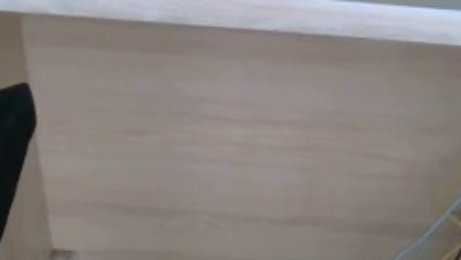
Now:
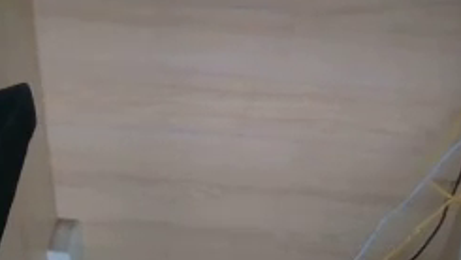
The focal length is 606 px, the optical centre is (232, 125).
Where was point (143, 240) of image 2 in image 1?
out of view
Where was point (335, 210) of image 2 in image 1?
[348, 241]
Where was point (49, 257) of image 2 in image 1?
out of view
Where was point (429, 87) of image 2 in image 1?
[450, 115]
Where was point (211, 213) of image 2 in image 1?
[216, 245]
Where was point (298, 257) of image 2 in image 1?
out of view
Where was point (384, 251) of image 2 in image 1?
out of view
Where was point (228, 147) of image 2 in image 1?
[234, 178]
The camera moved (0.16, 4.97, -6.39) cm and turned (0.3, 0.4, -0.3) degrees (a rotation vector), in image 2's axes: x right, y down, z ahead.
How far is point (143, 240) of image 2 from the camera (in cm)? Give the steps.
Same point in image 1: out of view, so can't triangulate
Depth by eye ≈ 112.9 cm
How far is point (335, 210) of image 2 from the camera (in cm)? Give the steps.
Same point in image 1: (348, 241)
Lens distortion: small
With the camera's turn undone = (348, 241) rotated by (-0.3, -0.4, 0.3) degrees = (343, 245)
Disparity in y = 245 - 210 = 35 px
Pixels from centre = 245 - 125 = 120 px
Depth = (focal length · move down - pixels from centre · move ahead) / disparity = (606 · 4.97 - 120 · (-6.39)) / 35 = (3011.82 - (-766.8)) / 35 = 3778.62 / 35 = 108.0 cm
